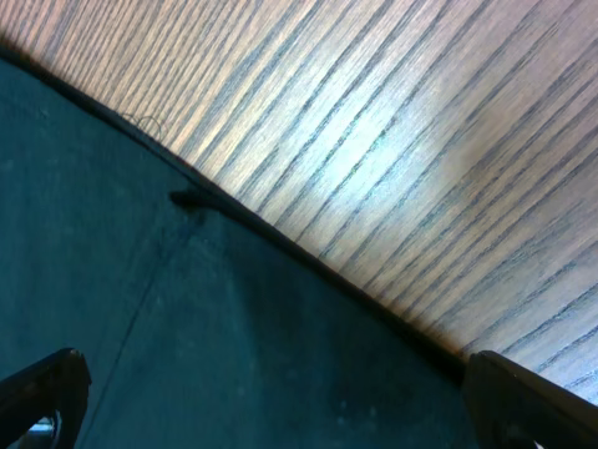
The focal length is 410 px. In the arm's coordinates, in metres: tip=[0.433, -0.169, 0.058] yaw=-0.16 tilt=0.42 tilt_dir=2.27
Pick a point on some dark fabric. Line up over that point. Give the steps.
Dark fabric: pixel (47, 256)
Where the gripper would land: (329, 290)
Gap right in the image ≈ -0.142 m
Gap up in the image ≈ 0.001 m
Image right, in the arm's axes = (cos(yaw), sin(yaw)) = (cos(-0.16), sin(-0.16)) = (0.987, -0.159)
Image up, in the arm's axes = (-sin(yaw), cos(yaw)) = (0.159, 0.987)
Move = gap right × image right + gap up × image up = -0.142 × (0.987, -0.159) + 0.001 × (0.159, 0.987) = (-0.140, 0.024) m
New position = tip + move = (0.433, -0.169) + (-0.140, 0.024) = (0.293, -0.145) m
Distance to move = √((-0.140)² + 0.024²) = 0.142 m
Lined up to begin with (within 0.02 m)? 0.142 ≥ 0.02, so no
